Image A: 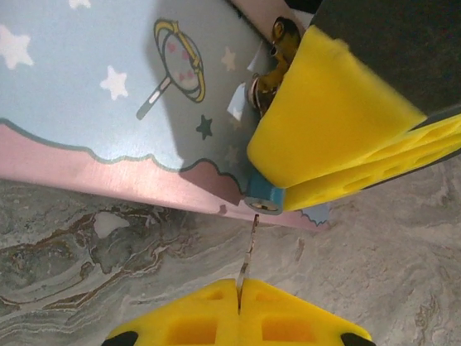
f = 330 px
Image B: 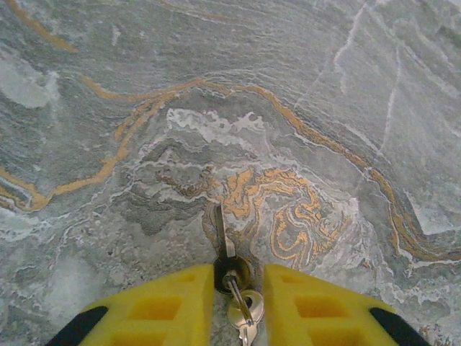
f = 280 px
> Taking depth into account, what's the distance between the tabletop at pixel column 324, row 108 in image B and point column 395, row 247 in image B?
~6.3 cm.
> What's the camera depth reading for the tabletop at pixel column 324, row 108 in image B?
~10.7 cm.
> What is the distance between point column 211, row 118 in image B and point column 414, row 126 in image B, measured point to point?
~8.5 cm.
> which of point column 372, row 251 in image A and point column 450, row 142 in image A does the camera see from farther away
Point column 372, row 251 in image A.
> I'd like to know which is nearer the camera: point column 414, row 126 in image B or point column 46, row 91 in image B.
Point column 46, row 91 in image B.
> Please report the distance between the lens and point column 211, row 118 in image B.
~9.8 cm.
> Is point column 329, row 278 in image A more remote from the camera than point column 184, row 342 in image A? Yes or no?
Yes.
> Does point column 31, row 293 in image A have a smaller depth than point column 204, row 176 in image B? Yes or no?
No.
